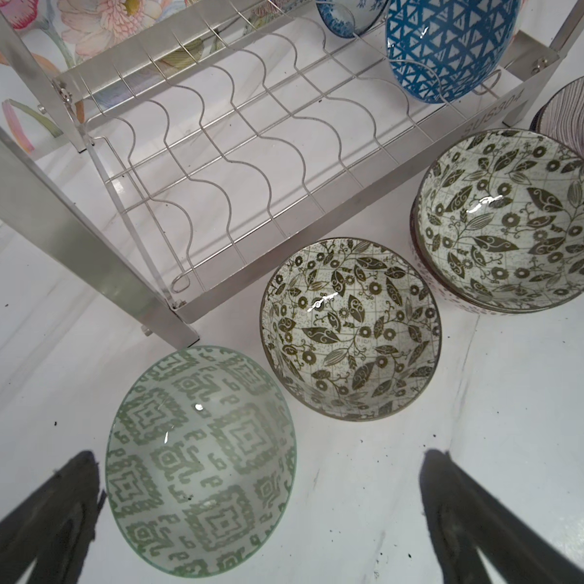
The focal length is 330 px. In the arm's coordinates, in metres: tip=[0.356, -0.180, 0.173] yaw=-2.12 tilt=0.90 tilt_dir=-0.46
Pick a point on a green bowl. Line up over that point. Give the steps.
Green bowl: at (202, 460)
Spot straight below the gripper: (280, 456)
Offset right in the picture ≈ -0.059 m
Offset up in the picture ≈ -0.003 m
Picture right, in the arm's axes = (cos(yaw), sin(yaw)) = (cos(-2.12), sin(-2.12)) = (-0.522, -0.853)
Picture up, in the arm's axes = (-sin(yaw), cos(yaw)) = (0.853, -0.522)
Move = offset right × picture right + offset up × picture up = -0.059 × (-0.522, -0.853) + (-0.003) × (0.853, -0.522) = (0.028, 0.052) m
Goal = tip + move = (0.356, -0.180) + (0.028, 0.052) = (0.384, -0.128) m
Length of the move = √(0.028² + 0.052²) = 0.059 m
Lined up before the move (within 0.02 m)? 0.059 ≥ 0.02, so no
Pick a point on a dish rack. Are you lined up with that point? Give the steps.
Dish rack: at (121, 282)
Spot straight below the gripper: (280, 456)
Offset right in the picture ≈ -0.075 m
Offset up in the picture ≈ 0.079 m
Picture right, in the arm's axes = (cos(yaw), sin(yaw)) = (cos(-2.12), sin(-2.12)) = (-0.522, -0.853)
Picture up, in the arm's axes = (-sin(yaw), cos(yaw)) = (0.853, -0.522)
Move = offset right × picture right + offset up × picture up = -0.075 × (-0.522, -0.853) + 0.079 × (0.853, -0.522) = (0.107, 0.023) m
Goal = tip + move = (0.356, -0.180) + (0.107, 0.023) = (0.463, -0.157) m
Length of the move = √(0.107² + 0.023²) = 0.109 m
Lined up (within 0.02 m)? 0.109 ≥ 0.02, so no
